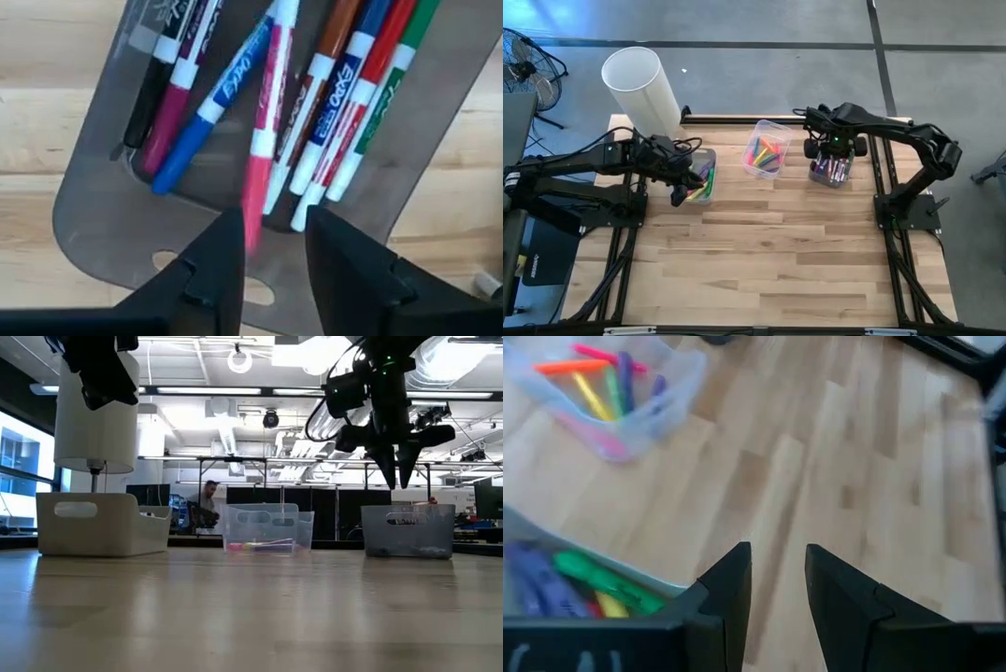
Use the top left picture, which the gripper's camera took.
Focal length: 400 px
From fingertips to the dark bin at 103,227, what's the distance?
15.0 cm
